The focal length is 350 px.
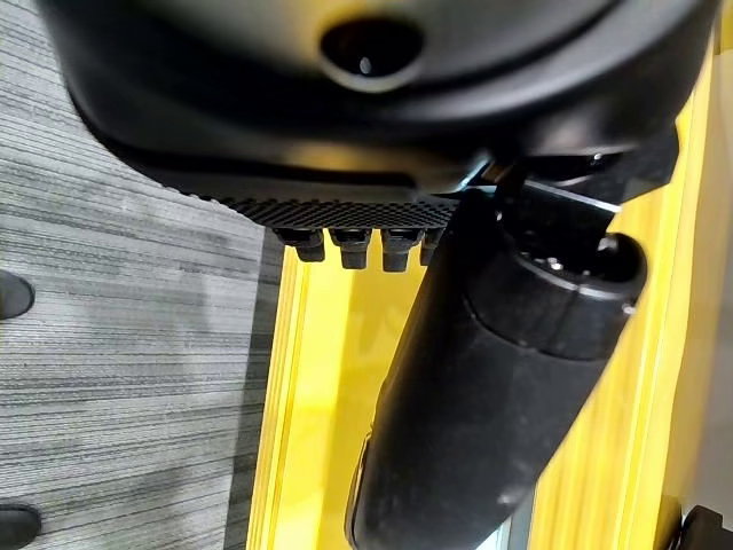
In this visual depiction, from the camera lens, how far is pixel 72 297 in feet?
1.582

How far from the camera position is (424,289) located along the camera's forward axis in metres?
0.074

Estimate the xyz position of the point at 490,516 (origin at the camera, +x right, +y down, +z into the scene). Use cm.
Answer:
(2.4, 5.0, 7.8)

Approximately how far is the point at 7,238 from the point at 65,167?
11.6cm

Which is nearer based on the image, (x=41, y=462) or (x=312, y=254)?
(x=312, y=254)

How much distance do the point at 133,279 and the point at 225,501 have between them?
0.440 metres

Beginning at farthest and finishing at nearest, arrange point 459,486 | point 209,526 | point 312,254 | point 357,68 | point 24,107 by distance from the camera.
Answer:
point 209,526 > point 24,107 > point 312,254 > point 459,486 > point 357,68

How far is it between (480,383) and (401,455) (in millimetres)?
26

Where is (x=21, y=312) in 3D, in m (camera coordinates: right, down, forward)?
(-0.471, 0.025, 0.446)

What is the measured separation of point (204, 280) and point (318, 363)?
259 mm

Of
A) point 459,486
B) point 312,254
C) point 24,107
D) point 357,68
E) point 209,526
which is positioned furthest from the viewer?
point 209,526

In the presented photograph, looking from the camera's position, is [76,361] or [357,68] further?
[76,361]

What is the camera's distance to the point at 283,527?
492 millimetres

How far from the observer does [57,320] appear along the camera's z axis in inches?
18.67

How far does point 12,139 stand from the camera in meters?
0.427

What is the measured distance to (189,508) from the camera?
2.003 feet

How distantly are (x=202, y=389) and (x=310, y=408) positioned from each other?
9.07 inches

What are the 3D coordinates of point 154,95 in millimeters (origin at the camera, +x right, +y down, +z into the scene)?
(-30, -26, 45)

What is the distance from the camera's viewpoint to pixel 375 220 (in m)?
0.096

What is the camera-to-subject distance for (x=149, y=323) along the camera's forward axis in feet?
1.785

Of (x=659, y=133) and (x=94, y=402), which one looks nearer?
(x=659, y=133)

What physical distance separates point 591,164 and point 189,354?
2.147 feet

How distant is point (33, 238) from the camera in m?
0.451
